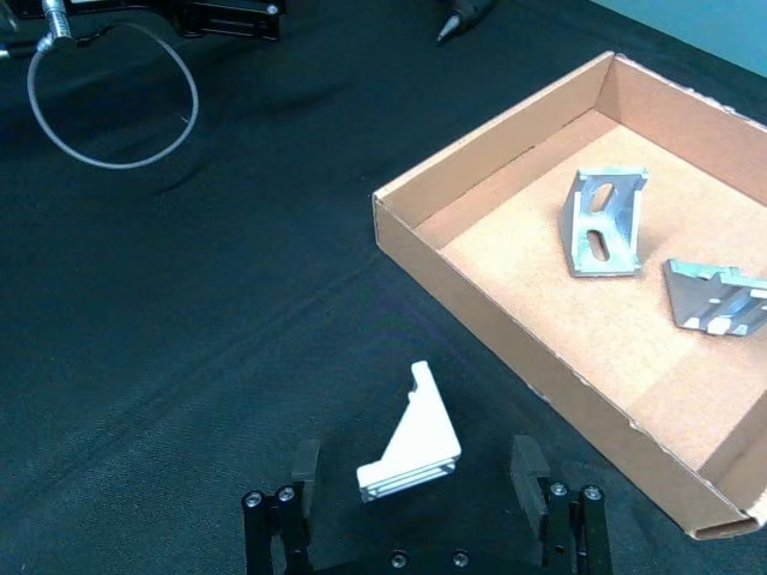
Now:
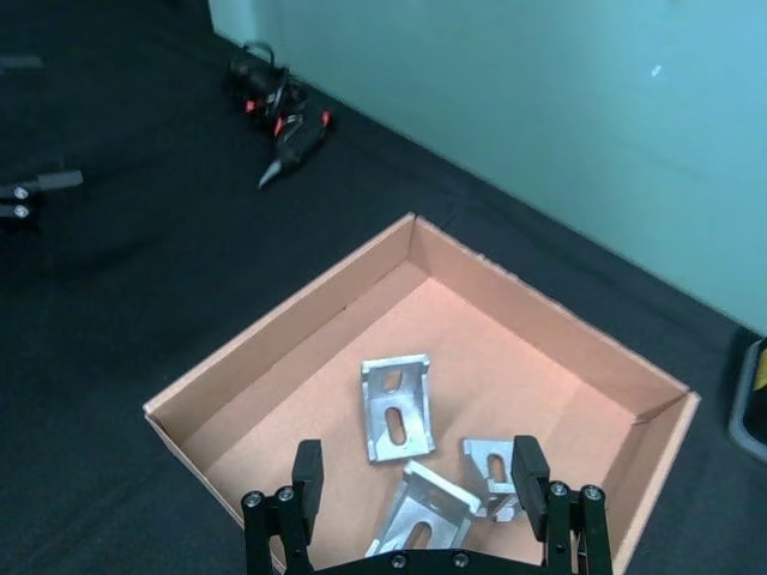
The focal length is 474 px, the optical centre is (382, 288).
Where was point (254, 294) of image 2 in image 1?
[442, 132]
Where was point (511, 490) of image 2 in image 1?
[746, 282]
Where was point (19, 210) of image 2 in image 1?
[271, 8]
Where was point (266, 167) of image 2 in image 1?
[444, 22]
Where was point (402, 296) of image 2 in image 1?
[591, 140]
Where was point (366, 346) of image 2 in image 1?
[558, 179]
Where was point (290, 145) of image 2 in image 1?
[468, 1]
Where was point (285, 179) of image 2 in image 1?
[461, 37]
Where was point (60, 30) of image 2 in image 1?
out of view
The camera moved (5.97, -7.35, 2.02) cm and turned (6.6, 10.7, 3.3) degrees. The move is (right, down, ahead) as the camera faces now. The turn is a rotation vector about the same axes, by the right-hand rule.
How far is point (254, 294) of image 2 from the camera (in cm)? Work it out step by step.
Match in image 1: (442, 132)
Lens distortion: small
With the camera's turn undone = (442, 132) rotated by (-6.6, -10.7, -3.3) degrees = (345, 191)
Shift in y = 191 - 294 = -103 px
Pixels from centre = 191 - 288 = -97 px
Depth = (focal length × move down - pixels from centre × move ahead) / shift = (474 × (-7.35) - (-97) × 2.02) / (-103) = (-3483.9 - (-195.94)) / (-103) = -3287.96 / (-103) = 31.9 cm
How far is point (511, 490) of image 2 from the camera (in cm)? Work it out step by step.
Match in image 1: (746, 282)
Lens distortion: small
With the camera's turn undone = (746, 282) rotated by (-6.6, -10.7, -3.3) degrees = (623, 318)
Shift in y = 318 - 490 = -172 px
Pixels from centre = 318 - 288 = 30 px
Depth = (focal length × move down - pixels from centre × move ahead) / shift = (474 × (-7.35) - 30 × 2.02) / (-172) = (-3483.9 - 60.6) / (-172) = -3544.5 / (-172) = 20.6 cm
